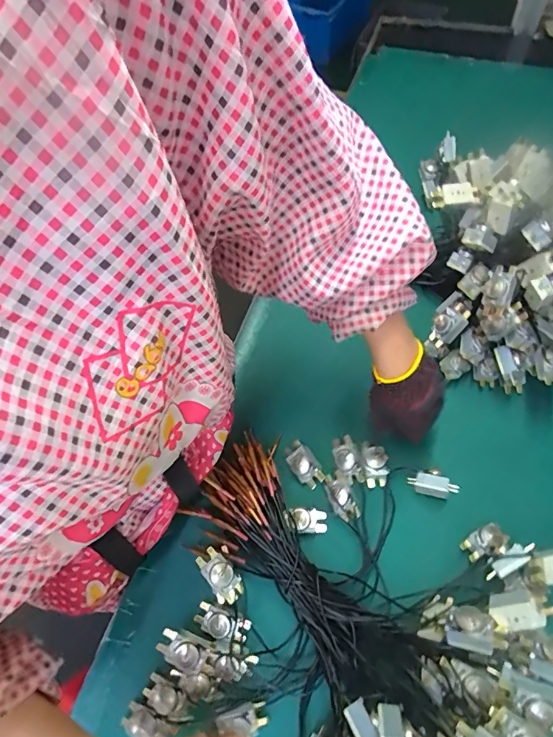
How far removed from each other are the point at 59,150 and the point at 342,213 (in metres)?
0.198

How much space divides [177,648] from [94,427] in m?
0.309

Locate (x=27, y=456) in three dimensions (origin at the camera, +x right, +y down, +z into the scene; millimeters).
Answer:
(-106, 38, 186)

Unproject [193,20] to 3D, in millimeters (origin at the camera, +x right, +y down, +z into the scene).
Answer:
(-35, -148, 198)

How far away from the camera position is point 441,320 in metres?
0.545

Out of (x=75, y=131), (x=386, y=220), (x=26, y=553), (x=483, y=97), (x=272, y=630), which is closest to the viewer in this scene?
(x=75, y=131)

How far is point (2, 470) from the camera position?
0.178 metres

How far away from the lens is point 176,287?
230mm

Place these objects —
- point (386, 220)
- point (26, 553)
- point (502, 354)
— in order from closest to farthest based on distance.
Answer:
point (26, 553), point (386, 220), point (502, 354)

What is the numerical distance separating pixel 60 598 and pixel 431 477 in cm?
40.1

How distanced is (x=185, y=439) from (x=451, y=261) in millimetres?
420

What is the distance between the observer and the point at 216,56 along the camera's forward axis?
20.5 centimetres

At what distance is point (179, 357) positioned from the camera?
0.269 m

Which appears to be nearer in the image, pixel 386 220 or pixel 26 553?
pixel 26 553

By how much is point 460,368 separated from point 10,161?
523 mm

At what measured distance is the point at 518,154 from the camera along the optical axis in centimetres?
61.5

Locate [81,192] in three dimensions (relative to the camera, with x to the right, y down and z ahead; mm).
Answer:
(-75, -68, 176)

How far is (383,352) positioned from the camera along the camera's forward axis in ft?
1.359

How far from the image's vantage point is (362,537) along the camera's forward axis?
1.609 feet

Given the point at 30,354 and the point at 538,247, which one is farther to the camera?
the point at 538,247

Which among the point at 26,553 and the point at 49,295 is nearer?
the point at 49,295

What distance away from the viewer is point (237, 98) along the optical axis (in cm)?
21.6

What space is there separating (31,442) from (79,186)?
0.107 metres
